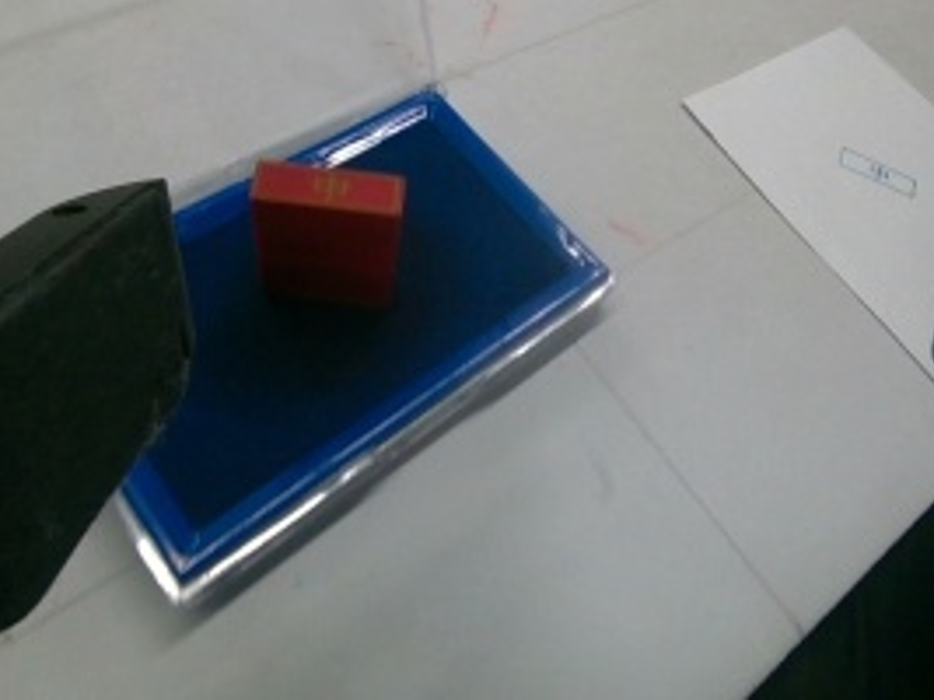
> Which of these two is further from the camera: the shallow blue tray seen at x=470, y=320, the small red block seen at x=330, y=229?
shallow blue tray
